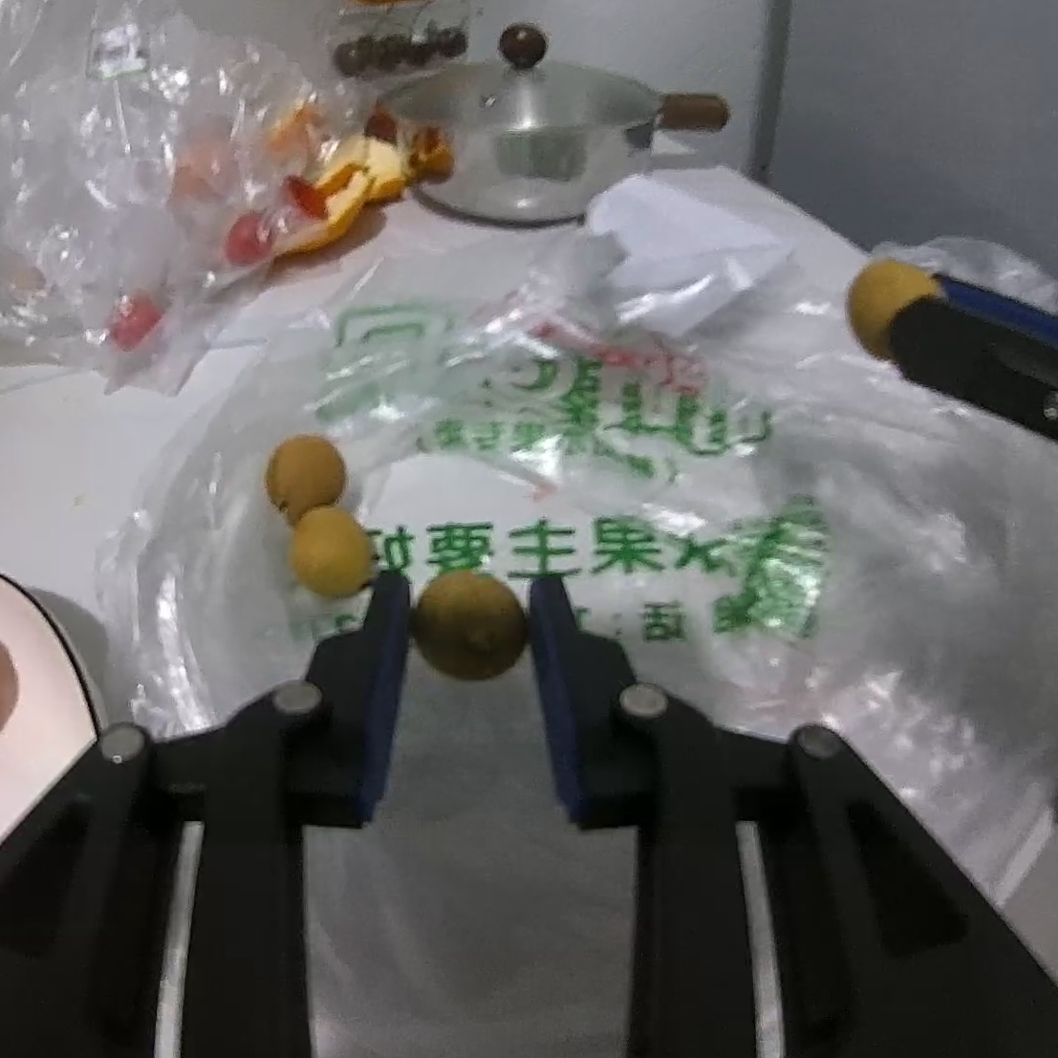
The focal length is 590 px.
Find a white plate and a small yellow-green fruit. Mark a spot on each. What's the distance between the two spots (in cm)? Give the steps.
White plate: at (31, 722), depth ~ 13.1 cm
Small yellow-green fruit: at (328, 553), depth ~ 15.8 cm
Difference in the image plane ~ 11.5 cm
Depth difference = 15.8 - 13.1 = 2.7 cm
Distance = sqrt(difference in the image plane**2 + depth difference**2) = sqrt(11.5**2 + 2.7**2) = 11.8 cm
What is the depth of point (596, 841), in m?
0.118
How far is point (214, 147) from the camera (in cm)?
24.8
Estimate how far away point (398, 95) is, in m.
0.317
